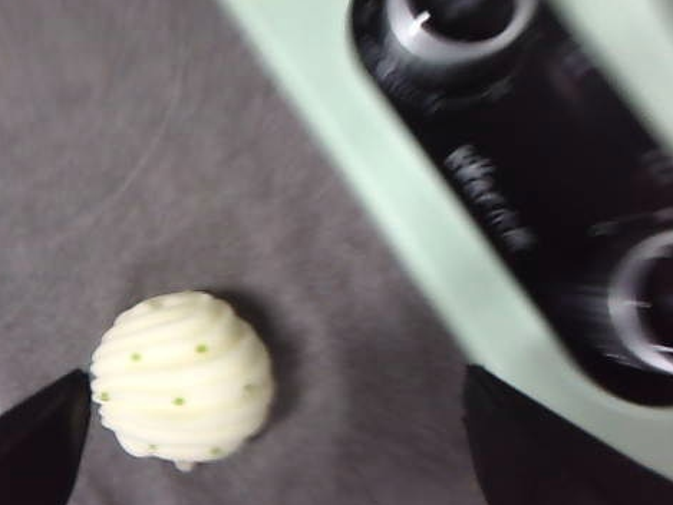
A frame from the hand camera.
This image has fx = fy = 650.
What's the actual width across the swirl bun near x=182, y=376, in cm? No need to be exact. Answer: 5cm.
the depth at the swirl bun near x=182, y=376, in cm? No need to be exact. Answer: 19cm.
